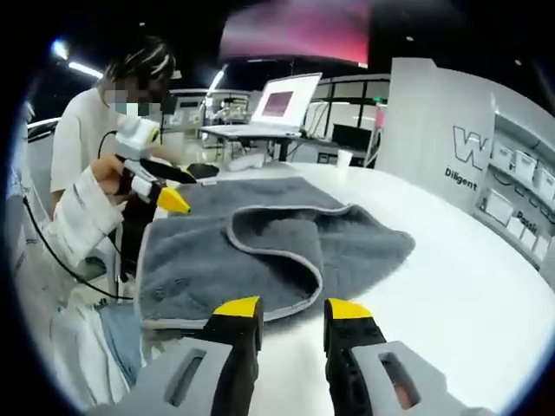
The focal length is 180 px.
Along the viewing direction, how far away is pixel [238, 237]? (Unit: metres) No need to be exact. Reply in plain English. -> Approximately 0.2m.
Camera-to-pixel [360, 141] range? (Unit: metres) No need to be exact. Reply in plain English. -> About 3.0m.
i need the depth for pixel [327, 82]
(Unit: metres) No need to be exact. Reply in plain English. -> It's 3.8m away.
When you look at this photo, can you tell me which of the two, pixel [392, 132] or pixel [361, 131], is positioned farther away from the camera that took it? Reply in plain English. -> Pixel [361, 131] is the more distant one.
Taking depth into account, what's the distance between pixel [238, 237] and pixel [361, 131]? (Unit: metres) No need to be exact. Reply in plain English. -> That's roughly 3.5m.
